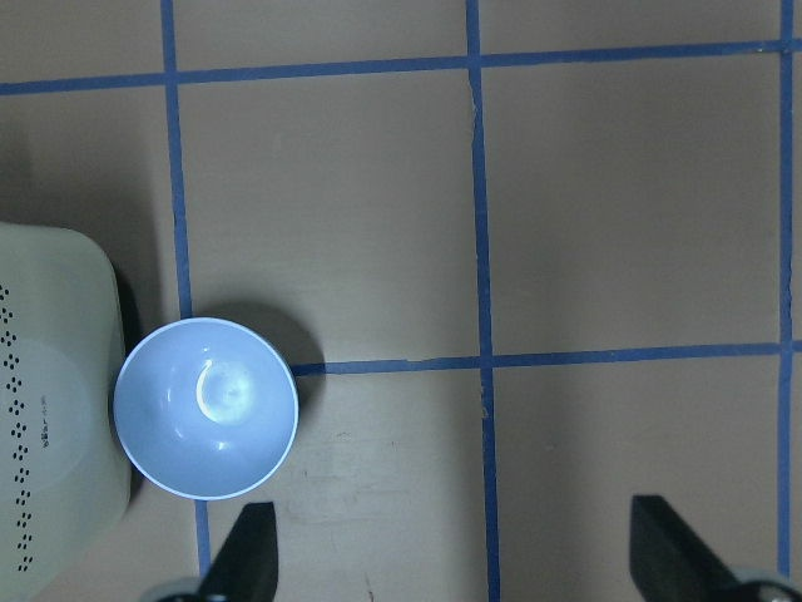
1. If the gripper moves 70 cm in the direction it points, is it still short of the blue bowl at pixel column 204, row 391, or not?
No
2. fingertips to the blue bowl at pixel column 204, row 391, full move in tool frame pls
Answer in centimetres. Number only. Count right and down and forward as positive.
-17.7, 5.0, 30.7
